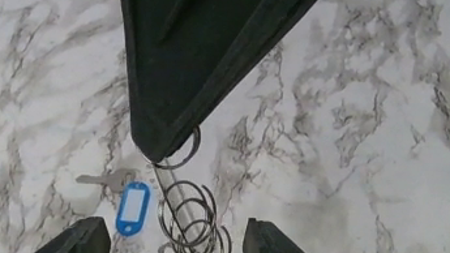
Which half of the photo would you search to find the blue tag at [131, 218], left or right? Format: JSON -> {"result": "left"}
Would tapping the silver key at [119, 179] from the right move it closer to the middle of the image? Format: JSON -> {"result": "no"}
